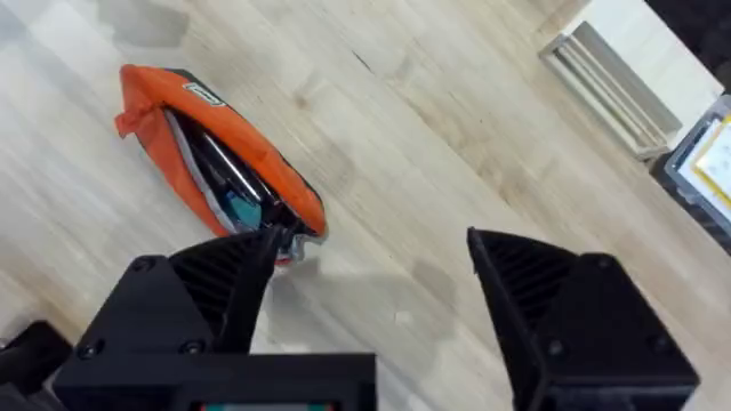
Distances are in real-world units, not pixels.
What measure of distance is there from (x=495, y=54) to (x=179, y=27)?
35.8cm

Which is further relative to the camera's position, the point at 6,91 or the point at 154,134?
the point at 6,91

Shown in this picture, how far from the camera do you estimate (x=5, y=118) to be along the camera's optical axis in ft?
1.34

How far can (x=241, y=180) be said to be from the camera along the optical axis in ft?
1.25

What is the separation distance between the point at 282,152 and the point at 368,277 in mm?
163

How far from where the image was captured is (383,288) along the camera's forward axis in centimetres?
44.8

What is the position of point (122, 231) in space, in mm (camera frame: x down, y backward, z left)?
(32, -413, 245)

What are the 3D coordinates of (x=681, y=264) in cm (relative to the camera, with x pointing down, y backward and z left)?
(7.9, -50.9, -37.9)

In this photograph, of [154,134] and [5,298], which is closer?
[154,134]

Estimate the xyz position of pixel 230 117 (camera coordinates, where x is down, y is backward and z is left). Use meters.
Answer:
(-0.075, -0.380, 0.128)

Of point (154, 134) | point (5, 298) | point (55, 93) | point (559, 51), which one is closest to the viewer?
point (154, 134)

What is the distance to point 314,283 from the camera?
1.434 ft

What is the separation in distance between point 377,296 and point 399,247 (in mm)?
57

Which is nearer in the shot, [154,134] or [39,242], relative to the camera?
[154,134]

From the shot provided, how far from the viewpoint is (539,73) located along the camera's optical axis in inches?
20.04

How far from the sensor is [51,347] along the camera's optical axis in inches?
15.09

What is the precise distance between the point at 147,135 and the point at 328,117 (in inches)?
7.13

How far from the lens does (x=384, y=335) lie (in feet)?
1.45

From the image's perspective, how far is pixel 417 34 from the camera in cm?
48.9

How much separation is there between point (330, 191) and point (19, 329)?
318 millimetres

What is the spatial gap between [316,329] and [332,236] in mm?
97

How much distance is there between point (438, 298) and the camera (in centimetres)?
45.6

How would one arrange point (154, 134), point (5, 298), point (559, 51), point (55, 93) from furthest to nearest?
point (559, 51), point (55, 93), point (5, 298), point (154, 134)
